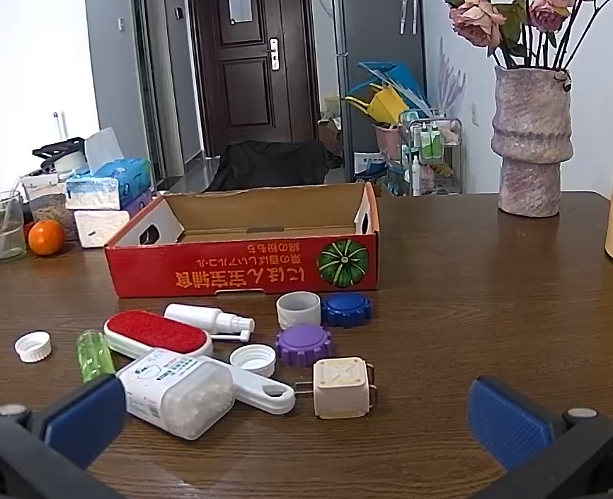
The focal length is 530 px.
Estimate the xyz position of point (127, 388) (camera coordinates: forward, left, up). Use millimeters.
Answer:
(399, 144, -111)

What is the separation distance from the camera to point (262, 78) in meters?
4.897

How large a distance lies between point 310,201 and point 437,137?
1544 mm

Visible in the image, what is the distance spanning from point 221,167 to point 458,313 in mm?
1731

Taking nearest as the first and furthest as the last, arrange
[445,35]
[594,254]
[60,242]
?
[594,254], [60,242], [445,35]

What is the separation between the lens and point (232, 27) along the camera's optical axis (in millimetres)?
4722

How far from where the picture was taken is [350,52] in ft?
10.446

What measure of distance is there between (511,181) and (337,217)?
0.292 meters

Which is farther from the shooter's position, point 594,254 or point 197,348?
point 594,254

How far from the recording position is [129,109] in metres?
3.457

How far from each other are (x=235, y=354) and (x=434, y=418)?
19.1 centimetres

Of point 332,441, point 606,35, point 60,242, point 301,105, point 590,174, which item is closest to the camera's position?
point 332,441

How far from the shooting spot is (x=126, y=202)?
0.808 metres

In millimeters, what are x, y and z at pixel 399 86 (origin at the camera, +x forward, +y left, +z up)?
(2704, -499, 869)

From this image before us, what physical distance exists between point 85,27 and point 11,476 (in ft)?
10.486

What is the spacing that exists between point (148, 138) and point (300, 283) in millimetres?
3579

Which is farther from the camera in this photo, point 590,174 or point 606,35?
point 590,174

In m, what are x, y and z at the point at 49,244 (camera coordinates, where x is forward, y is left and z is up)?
(0.795, 0.421, 0.008)

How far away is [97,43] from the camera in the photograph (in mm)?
2865

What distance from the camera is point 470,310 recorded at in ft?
1.786

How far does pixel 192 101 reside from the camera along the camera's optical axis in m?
4.900

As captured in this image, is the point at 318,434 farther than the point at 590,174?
No

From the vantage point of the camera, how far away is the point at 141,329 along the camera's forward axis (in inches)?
19.73
